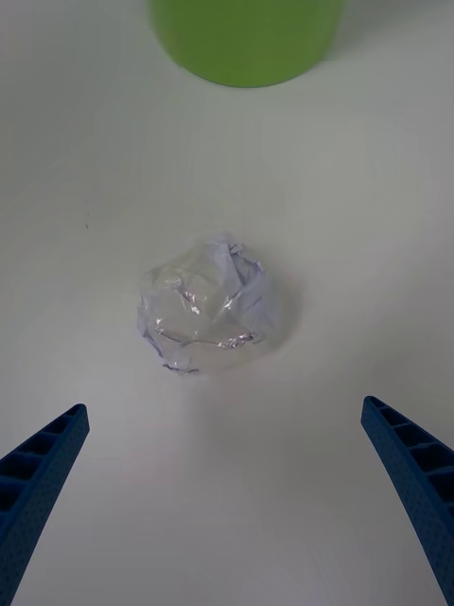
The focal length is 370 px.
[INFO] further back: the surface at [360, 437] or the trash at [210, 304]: The surface at [360, 437]
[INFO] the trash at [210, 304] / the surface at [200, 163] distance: 135 mm
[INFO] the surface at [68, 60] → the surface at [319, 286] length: 258 mm
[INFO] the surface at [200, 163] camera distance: 267 mm
